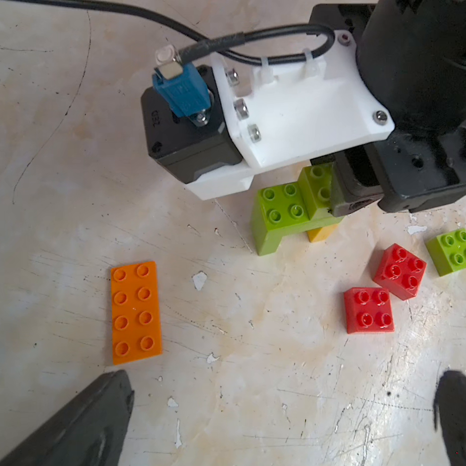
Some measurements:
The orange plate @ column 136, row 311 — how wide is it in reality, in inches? Best guess: 1.3 in.
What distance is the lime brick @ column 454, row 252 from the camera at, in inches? It's about 11.5 in away.
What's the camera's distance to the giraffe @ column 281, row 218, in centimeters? About 23.4 cm.
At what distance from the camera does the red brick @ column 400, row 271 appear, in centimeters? Maybe 27.1 cm.
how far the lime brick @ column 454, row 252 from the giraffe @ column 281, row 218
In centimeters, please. It's about 16.7 cm.
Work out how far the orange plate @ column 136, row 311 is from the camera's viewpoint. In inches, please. 9.4 in.
